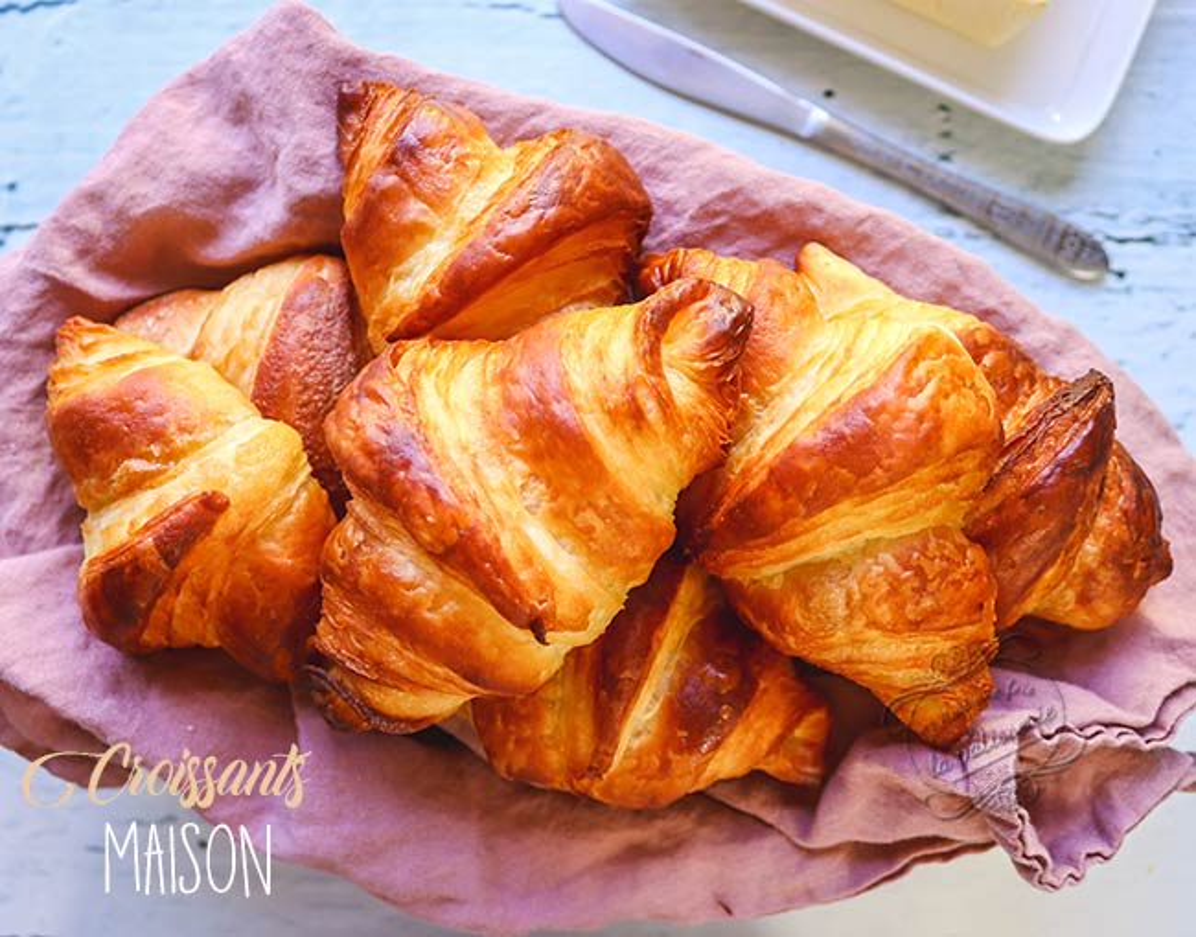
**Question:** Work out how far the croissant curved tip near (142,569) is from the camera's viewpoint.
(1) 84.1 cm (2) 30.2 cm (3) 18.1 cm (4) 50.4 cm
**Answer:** 4

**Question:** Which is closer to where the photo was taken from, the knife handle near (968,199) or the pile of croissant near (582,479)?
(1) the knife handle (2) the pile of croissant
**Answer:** 2

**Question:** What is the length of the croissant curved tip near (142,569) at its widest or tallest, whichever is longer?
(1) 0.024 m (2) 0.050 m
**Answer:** 2

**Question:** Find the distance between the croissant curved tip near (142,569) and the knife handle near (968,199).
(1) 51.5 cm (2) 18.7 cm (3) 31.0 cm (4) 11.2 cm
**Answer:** 3

